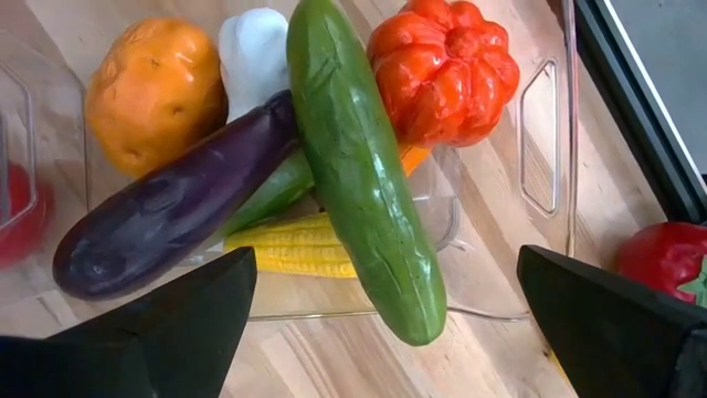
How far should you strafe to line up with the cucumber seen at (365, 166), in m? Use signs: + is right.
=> -0.008
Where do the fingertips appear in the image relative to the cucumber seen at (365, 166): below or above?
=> below
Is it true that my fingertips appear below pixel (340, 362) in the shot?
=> no
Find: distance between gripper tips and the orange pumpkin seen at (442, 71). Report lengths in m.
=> 0.104
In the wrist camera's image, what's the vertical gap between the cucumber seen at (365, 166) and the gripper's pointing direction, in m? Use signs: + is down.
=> -0.016
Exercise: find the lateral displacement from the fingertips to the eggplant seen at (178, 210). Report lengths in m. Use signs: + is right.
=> -0.095
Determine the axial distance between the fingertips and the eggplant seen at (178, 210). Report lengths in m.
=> 0.058
